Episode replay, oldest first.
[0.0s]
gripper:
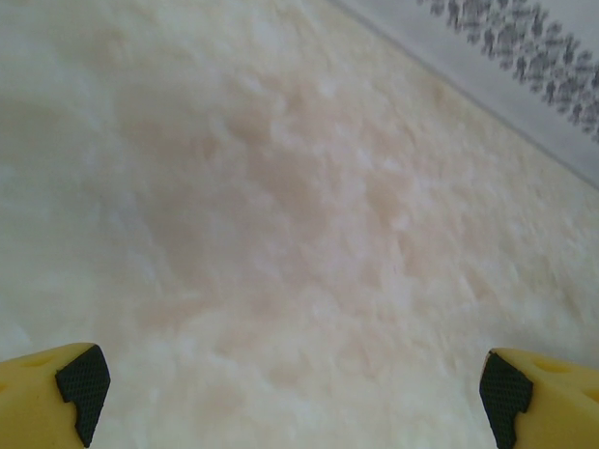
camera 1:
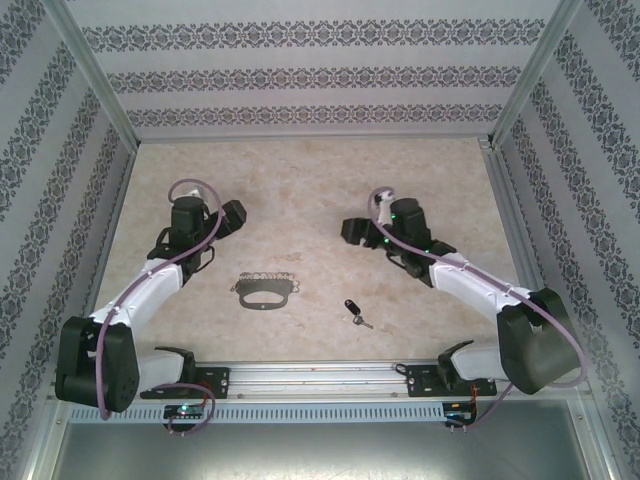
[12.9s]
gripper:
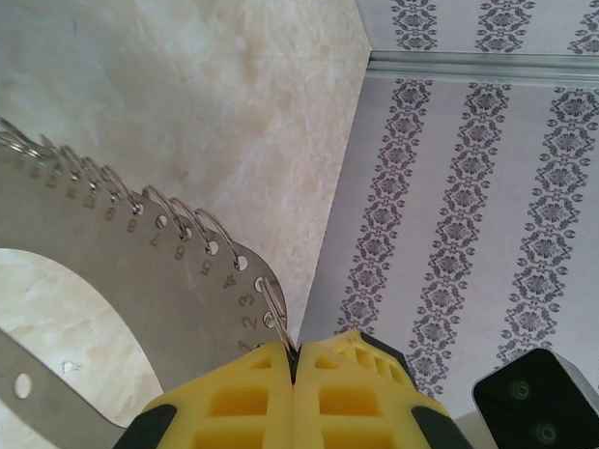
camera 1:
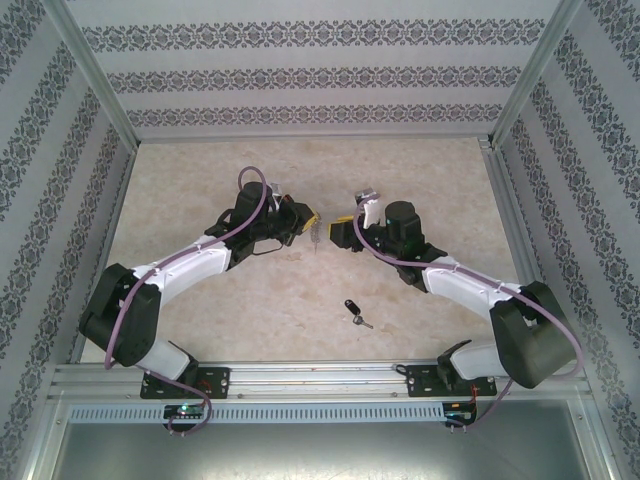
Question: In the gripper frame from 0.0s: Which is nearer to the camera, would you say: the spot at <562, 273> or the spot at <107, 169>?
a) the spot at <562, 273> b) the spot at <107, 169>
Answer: b)

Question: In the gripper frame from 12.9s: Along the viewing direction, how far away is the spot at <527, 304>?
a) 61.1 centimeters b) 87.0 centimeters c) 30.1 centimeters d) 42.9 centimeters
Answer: a)

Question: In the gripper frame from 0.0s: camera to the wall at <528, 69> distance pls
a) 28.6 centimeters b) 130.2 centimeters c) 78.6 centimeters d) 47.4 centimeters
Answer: d)

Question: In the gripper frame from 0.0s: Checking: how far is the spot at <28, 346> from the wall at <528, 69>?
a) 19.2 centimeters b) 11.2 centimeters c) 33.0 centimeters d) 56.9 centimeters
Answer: d)

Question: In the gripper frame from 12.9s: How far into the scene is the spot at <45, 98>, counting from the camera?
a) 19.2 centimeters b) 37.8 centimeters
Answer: a)

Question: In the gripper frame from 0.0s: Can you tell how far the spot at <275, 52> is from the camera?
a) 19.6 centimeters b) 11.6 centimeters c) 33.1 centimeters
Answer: c)

